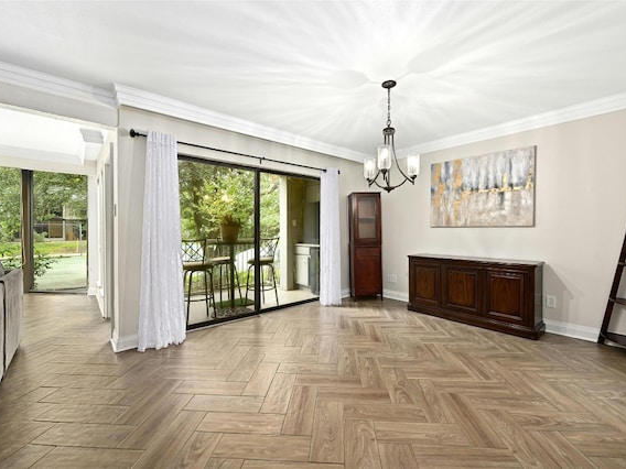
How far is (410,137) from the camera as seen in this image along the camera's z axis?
169 inches

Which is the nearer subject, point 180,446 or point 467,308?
point 180,446

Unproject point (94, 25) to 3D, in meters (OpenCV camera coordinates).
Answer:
(-1.46, -1.40, 2.02)

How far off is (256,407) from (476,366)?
1.88m

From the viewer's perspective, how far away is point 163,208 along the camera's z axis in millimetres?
3105

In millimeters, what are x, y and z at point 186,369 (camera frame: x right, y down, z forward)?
(-1082, 1164, 2567)

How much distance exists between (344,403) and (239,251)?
8.73 ft

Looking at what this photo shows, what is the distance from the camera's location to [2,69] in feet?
8.14

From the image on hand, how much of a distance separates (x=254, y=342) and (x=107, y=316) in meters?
2.36

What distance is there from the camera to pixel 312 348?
2.97 m

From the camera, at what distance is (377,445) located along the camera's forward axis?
1.62 m

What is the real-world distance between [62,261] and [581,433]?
7.73 m

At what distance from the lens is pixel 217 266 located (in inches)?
159

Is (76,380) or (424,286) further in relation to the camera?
(424,286)

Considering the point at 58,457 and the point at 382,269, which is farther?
the point at 382,269

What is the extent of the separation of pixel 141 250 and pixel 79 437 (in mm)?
1736

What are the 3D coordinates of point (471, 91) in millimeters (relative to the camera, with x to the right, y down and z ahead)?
(1560, -1403, 2866)

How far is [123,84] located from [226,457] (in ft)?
10.4

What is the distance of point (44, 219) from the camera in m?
5.81

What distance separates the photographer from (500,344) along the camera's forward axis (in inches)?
119

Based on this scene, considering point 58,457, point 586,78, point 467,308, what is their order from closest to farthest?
point 58,457 < point 586,78 < point 467,308

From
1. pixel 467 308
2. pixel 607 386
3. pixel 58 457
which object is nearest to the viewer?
pixel 58 457

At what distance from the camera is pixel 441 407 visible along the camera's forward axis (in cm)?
195
